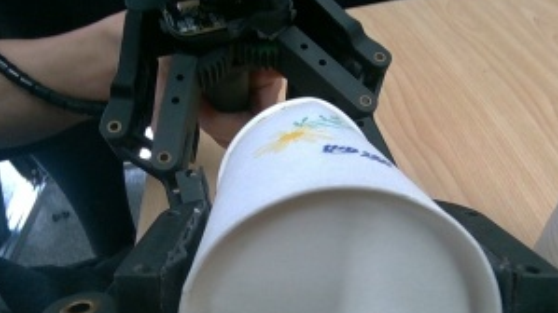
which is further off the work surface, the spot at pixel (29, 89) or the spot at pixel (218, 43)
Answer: The spot at pixel (218, 43)
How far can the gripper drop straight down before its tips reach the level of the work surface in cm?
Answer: Around 12.5cm
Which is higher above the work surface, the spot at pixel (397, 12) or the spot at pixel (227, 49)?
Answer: The spot at pixel (227, 49)
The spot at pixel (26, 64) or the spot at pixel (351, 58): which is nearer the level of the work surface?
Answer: The spot at pixel (26, 64)
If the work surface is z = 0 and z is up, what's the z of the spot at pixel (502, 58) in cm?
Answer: Around 0.0cm
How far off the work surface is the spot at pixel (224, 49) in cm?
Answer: Around 13.6cm
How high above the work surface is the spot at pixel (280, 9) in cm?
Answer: Around 14.6cm
